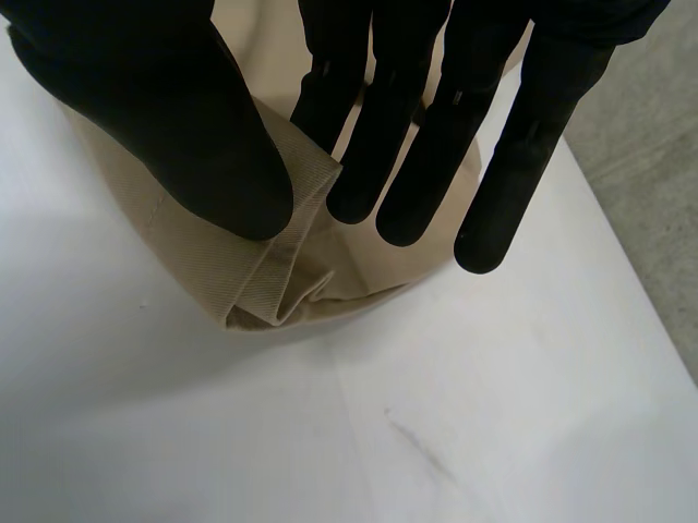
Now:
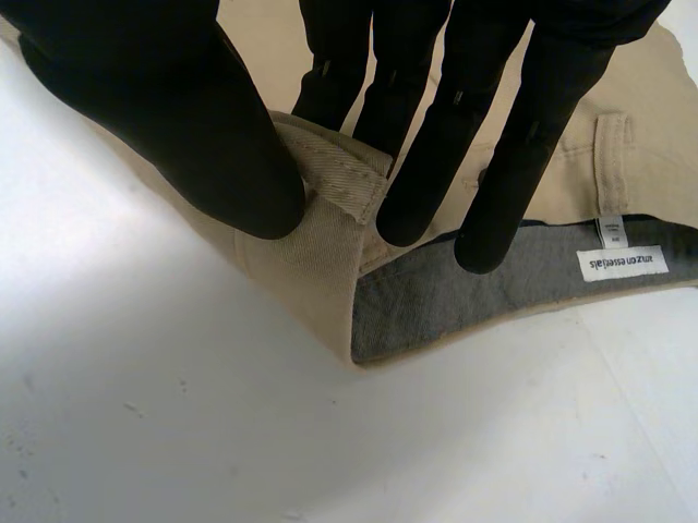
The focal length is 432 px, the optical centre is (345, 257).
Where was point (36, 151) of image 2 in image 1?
out of view
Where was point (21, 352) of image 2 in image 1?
out of view
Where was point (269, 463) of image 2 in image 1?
out of view
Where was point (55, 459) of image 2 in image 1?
out of view
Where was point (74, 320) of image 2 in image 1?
out of view
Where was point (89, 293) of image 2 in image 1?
out of view
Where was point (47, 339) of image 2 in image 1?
out of view
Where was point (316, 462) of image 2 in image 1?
out of view
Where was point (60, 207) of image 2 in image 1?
out of view
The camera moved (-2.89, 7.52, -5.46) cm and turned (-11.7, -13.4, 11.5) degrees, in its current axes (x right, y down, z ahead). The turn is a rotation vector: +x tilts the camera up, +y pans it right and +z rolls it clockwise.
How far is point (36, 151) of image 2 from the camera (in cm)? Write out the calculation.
In image 1: out of view, so can't triangulate
Depth by eye ~ 20.9 cm
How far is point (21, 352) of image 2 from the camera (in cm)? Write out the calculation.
In image 1: out of view, so can't triangulate
Depth by eye ~ 19.2 cm
